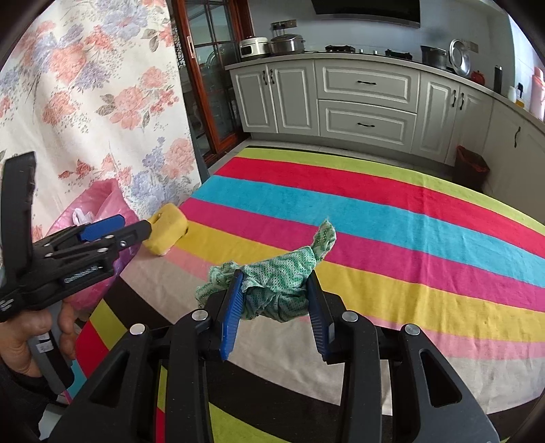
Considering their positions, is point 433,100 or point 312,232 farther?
point 433,100

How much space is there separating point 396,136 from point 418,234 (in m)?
1.407

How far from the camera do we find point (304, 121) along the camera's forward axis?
1.543m

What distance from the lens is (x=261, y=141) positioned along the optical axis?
6.181ft

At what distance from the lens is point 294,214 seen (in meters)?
0.268

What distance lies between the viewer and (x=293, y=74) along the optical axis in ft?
4.175

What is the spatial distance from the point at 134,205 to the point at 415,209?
22.72 inches

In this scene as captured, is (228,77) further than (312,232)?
Yes

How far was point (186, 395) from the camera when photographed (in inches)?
1.55

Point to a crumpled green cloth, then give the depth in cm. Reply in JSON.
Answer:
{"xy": [279, 283], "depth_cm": 11.1}

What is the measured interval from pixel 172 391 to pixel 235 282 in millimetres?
67

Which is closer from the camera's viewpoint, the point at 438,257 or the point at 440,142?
the point at 438,257

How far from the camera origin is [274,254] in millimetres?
230

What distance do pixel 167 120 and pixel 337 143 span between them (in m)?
1.394

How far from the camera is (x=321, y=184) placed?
303 millimetres

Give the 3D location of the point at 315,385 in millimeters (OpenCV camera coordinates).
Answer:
(34, 128, 130)

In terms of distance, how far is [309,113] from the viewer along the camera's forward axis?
1464 mm

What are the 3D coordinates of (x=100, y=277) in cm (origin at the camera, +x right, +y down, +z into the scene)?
(-12.1, 3.6, 10.6)
